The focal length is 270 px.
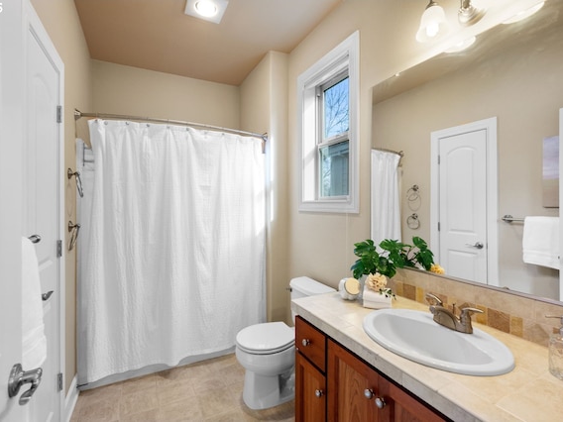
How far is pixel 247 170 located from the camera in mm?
2455

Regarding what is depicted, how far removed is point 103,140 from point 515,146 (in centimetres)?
234

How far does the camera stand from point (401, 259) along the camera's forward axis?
4.65 ft

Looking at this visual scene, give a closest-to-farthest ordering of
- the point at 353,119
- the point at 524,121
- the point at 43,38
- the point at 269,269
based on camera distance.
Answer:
the point at 524,121 < the point at 43,38 < the point at 353,119 < the point at 269,269

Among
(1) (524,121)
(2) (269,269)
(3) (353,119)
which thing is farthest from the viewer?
(2) (269,269)

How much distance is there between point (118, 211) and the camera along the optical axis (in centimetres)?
197

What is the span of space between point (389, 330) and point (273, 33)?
2.19m

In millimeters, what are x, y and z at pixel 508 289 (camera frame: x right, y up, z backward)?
(856, -297, -1049)

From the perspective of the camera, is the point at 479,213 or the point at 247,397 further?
the point at 247,397

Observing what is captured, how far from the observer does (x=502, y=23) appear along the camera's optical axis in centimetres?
105

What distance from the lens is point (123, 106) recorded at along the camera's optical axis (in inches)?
102

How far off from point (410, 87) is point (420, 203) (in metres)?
0.59

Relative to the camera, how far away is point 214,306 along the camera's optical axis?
2308 mm

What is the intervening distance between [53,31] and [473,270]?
233 centimetres

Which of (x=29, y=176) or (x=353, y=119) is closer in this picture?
(x=29, y=176)

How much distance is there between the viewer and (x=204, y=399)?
182cm

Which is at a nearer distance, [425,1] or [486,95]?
[486,95]

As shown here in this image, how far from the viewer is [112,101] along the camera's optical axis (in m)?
2.55

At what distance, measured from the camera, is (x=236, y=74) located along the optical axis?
2.81 m

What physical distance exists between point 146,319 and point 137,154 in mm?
1268

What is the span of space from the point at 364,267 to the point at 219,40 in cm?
209

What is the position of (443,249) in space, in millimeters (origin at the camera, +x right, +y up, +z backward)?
(748, -177, -1278)

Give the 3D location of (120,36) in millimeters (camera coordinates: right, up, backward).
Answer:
(-1280, 1387, -2123)
